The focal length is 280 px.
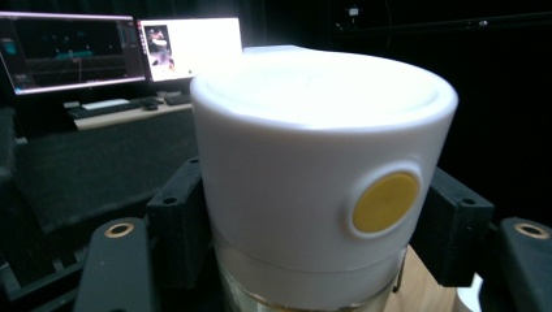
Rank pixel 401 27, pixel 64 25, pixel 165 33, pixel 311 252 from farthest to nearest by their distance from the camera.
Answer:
pixel 165 33
pixel 64 25
pixel 401 27
pixel 311 252

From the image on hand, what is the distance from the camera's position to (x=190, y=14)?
7.979 ft

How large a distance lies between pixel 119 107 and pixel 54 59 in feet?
1.596

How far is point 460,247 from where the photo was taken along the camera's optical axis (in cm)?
7.2

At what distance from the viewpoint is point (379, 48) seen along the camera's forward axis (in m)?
1.293

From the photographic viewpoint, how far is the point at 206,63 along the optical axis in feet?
7.834

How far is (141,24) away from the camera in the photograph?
209.0 cm

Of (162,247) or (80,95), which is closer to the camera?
(162,247)

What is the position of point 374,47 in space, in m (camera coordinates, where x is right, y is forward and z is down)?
(0.458, 1.313, -0.509)

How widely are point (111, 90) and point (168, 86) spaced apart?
44.3 cm

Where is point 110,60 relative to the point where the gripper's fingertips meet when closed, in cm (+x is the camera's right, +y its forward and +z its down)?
(-121.2, 191.9, -70.3)

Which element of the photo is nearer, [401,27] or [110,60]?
[401,27]

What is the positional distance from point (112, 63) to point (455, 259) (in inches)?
95.72

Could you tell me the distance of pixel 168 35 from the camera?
2199 millimetres

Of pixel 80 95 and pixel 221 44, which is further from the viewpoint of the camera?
pixel 221 44

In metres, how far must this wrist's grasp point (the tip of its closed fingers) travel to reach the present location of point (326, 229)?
0.056

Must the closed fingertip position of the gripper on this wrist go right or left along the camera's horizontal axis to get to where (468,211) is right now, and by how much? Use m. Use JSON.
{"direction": "right", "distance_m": 0.038}

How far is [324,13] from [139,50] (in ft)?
4.992

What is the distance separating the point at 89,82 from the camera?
77.07 inches

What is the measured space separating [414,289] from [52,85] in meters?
2.266

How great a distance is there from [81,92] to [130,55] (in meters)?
0.444

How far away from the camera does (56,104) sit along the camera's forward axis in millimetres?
1975

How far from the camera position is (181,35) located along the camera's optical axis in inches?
88.29

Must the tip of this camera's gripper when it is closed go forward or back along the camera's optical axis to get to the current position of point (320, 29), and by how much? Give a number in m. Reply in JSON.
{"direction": "forward", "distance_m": 1.269}

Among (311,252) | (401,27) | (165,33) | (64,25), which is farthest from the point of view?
(165,33)

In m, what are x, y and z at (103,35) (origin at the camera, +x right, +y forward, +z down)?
(-1.217, 1.977, -0.852)

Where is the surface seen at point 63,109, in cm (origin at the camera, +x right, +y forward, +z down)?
(-152.9, 201.2, -33.5)
